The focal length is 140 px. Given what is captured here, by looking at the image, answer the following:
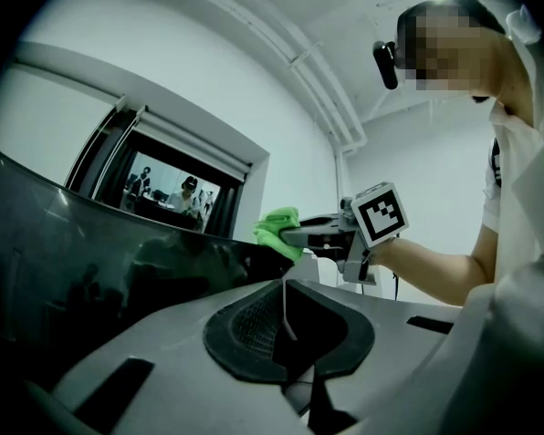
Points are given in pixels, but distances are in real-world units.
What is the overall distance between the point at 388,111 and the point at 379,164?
1039mm

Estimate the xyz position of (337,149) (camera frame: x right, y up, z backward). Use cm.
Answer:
(91.6, 97.2, -169.9)

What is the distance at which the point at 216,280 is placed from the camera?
0.157 metres

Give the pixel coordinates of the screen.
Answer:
(86, 272)

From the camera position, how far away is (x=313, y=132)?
4.345 ft

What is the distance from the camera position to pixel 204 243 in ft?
0.520

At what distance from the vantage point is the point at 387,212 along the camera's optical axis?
0.449 ft

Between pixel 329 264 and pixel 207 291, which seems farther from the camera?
pixel 329 264

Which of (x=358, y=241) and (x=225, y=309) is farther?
(x=358, y=241)

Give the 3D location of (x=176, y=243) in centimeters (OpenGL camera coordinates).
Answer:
(-10.4, -2.9, -13.5)

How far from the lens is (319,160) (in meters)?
1.288

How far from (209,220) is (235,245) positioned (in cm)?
75.1

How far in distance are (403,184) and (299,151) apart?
133.6cm

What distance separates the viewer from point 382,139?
4.817ft

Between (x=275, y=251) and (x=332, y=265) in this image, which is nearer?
(x=275, y=251)

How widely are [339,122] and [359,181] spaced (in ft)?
2.682

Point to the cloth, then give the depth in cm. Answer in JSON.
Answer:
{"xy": [277, 231], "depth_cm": 24.4}

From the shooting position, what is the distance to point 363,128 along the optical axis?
68.27 inches

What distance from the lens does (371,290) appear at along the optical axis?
1.986 ft
